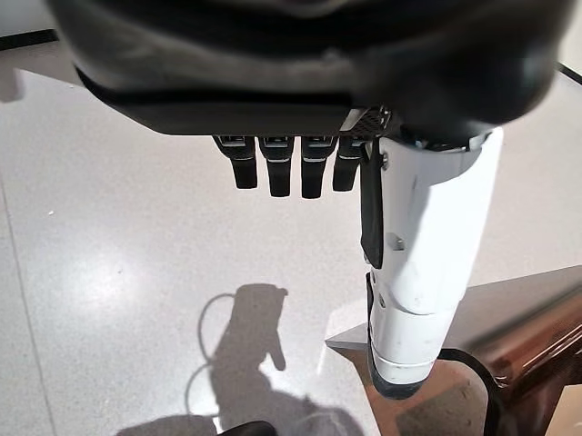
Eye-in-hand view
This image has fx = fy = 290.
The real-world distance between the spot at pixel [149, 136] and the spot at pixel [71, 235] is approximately 311 mm.
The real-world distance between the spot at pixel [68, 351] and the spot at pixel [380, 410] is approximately 554 mm.
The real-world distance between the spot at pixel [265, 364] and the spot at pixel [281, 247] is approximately 238 mm.
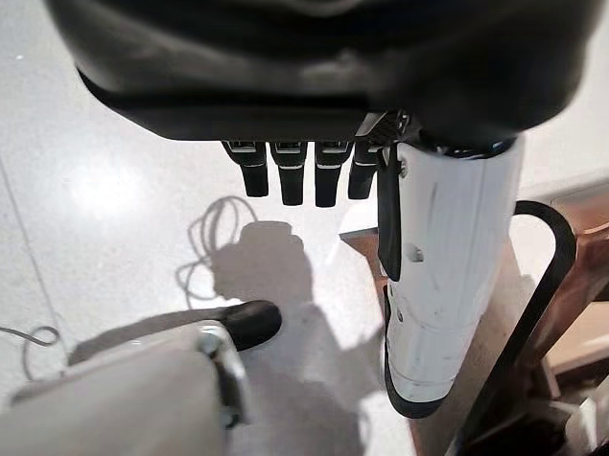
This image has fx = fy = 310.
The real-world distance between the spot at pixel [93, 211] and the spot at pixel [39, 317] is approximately 169 mm.
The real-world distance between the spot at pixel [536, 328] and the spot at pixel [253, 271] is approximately 386 mm.
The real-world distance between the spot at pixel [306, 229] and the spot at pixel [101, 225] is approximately 327 mm.
